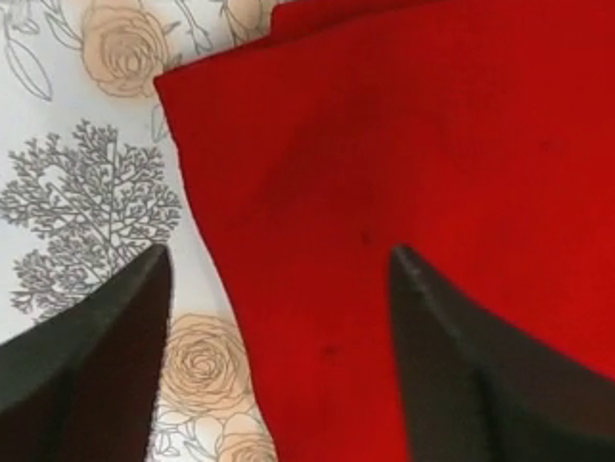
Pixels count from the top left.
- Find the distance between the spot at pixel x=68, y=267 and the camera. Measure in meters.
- The camera is 0.242 meters from the spot at pixel x=68, y=267.
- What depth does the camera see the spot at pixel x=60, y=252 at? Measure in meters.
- It's about 0.240 meters away.
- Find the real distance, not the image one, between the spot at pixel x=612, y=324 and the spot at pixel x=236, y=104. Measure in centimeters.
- It's about 11.9 centimeters.
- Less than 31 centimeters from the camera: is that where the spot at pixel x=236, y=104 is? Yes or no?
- yes
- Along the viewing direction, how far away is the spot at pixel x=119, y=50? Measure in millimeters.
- It's 214 millimeters away.
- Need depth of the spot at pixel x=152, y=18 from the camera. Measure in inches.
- Roughly 8.3 inches.
